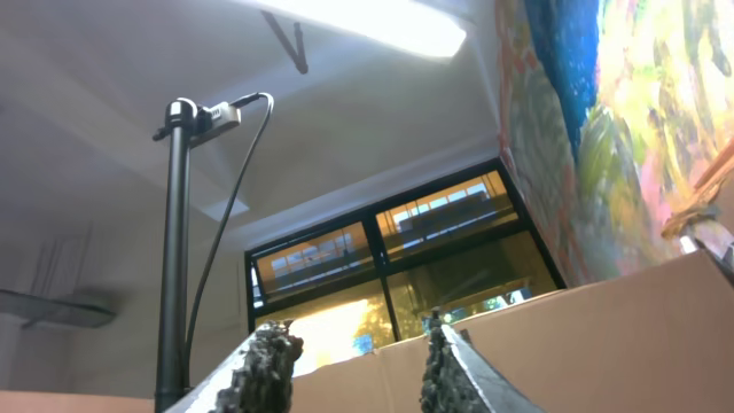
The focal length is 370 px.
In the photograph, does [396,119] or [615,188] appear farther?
[396,119]

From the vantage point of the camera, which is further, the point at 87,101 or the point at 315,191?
the point at 315,191

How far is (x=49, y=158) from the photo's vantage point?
265.8 cm

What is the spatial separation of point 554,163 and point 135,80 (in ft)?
7.90

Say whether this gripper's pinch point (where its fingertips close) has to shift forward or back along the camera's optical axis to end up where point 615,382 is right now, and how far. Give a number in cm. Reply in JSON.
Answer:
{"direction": "forward", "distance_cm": 69.9}

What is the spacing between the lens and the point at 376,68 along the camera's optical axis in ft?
7.94

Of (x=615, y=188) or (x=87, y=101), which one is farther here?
(x=87, y=101)

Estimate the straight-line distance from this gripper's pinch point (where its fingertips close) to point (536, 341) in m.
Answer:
0.93

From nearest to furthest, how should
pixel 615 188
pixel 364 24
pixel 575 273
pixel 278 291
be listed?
pixel 615 188, pixel 364 24, pixel 575 273, pixel 278 291

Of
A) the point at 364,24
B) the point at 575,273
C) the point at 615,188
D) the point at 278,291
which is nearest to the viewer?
the point at 615,188

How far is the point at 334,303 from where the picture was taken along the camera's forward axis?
9.933 ft

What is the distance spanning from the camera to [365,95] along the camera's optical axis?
8.407 ft

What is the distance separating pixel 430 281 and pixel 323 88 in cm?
162.9

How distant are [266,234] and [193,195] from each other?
743 millimetres

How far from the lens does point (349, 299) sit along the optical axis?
300.5cm

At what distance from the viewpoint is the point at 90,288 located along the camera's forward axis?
11.246 ft

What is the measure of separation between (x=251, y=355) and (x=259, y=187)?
304.8 centimetres

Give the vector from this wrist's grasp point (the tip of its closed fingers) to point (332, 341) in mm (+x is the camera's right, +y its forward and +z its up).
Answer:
(-246, 2809, -1032)

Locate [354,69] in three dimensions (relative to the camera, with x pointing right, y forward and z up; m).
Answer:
(-0.055, 2.408, 0.876)

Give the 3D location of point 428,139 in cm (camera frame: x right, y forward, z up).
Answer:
(50.4, 289.9, 50.8)

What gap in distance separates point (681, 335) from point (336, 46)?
6.921 ft

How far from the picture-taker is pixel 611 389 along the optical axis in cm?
79.1

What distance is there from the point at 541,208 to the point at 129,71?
2.66 metres

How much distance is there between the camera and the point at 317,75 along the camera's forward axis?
2.40 m

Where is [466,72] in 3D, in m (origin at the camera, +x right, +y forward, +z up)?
(0.701, 2.535, 0.901)

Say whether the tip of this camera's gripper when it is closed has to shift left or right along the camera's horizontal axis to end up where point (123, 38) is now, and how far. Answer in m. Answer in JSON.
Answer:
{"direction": "left", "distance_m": 1.298}

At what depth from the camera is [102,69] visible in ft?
6.88
